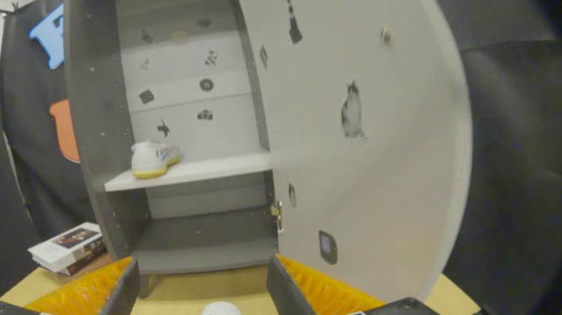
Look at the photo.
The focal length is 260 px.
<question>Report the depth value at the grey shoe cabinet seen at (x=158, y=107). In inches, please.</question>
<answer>25.9 inches.</answer>
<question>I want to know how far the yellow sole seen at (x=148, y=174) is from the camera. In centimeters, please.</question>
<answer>43.7 centimeters.</answer>
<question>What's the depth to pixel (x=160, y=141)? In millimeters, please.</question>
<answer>672 millimeters.</answer>
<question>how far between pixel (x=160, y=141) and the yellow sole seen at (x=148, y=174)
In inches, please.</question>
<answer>10.5 inches.</answer>
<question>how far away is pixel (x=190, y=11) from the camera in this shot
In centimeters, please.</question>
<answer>63.8 centimeters.</answer>
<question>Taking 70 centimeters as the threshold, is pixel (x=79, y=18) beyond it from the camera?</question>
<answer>No.</answer>
